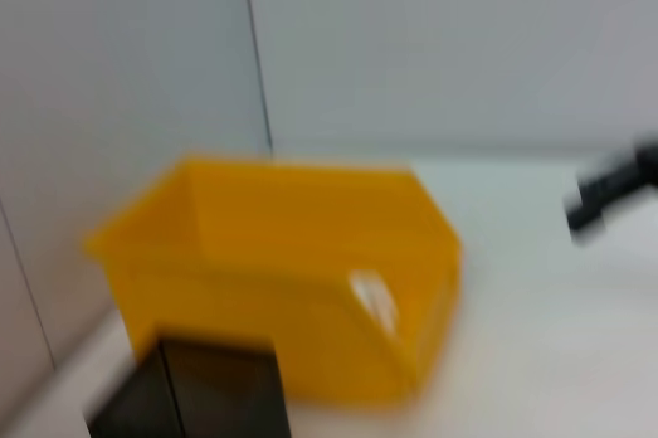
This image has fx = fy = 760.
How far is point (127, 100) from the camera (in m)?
0.631
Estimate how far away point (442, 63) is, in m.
0.781
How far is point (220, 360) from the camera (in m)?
0.420
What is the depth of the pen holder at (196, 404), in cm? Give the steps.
True size ~ 9.5 cm
Edge pixels: (102, 404), (284, 404)
Size in pixels = 284 - 102 = 182 px
Depth = focal length * true size / size in pixels = 760 * 9.5 / 182 = 39.7 cm
